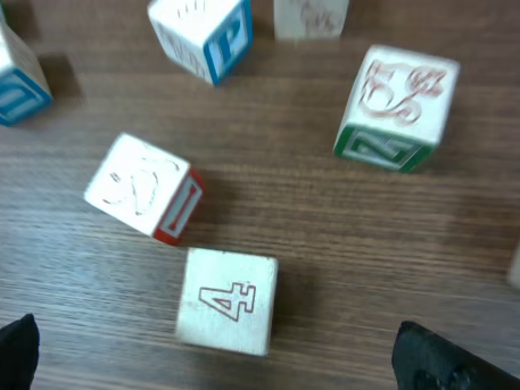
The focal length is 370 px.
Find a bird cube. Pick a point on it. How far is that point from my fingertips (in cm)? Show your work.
Where the fingertips would meet: pixel (215, 339), depth ≈ 9.5 cm
Bird cube: pixel (403, 91), depth ≈ 12.3 cm
Forward = object depth − fingertip depth = 12.3 − 9.5 = 2.8 cm
Right of the fingertips ≈ 6.3 cm
Down from the fingertips ≈ -7.3 cm
Total distance = √(forward² + right² + down²) = √(2.8² + 6.3² + (-7.3)²) = 10.0 cm
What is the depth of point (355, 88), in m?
0.129
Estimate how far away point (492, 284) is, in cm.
13.3
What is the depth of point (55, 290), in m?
0.160
